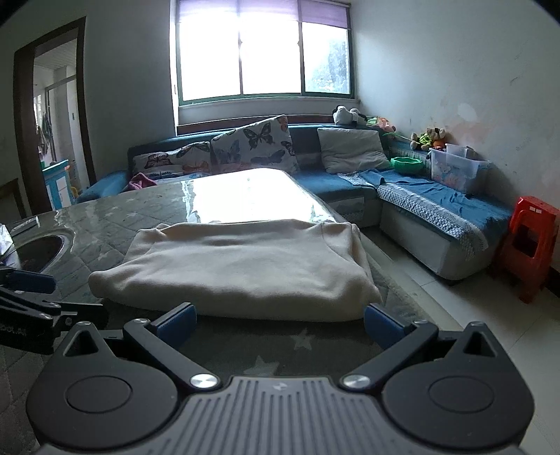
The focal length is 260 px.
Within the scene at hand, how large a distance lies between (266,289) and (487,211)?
152.7 cm

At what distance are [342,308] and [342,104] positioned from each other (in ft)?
10.059

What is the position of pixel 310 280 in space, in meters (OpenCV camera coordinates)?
(0.023, 0.031, 0.213)

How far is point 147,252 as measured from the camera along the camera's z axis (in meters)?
0.271

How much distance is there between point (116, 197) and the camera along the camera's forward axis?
0.590 meters

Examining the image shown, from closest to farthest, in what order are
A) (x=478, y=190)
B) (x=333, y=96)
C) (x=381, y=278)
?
(x=381, y=278) → (x=478, y=190) → (x=333, y=96)

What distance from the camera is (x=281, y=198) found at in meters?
0.480

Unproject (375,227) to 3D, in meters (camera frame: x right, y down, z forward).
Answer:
(0.669, -0.112, 1.768)

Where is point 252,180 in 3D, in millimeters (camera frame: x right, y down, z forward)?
(-71, -150, 605)

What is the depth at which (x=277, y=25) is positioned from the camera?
7.009 feet

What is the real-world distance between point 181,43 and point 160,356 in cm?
308.5

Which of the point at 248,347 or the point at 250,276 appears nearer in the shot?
the point at 248,347

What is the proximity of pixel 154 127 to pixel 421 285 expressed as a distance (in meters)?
2.188

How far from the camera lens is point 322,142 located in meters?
2.023

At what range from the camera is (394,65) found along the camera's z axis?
6.296 feet

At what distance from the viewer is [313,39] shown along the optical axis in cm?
229.9

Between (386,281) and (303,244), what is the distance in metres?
0.095

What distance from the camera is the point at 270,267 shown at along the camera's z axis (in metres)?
0.238

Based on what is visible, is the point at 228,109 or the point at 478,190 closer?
the point at 478,190

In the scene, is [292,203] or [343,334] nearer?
[343,334]

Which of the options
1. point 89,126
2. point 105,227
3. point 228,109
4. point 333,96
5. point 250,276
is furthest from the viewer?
point 333,96

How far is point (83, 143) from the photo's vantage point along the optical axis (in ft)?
5.192

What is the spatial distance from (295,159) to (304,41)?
1697 millimetres
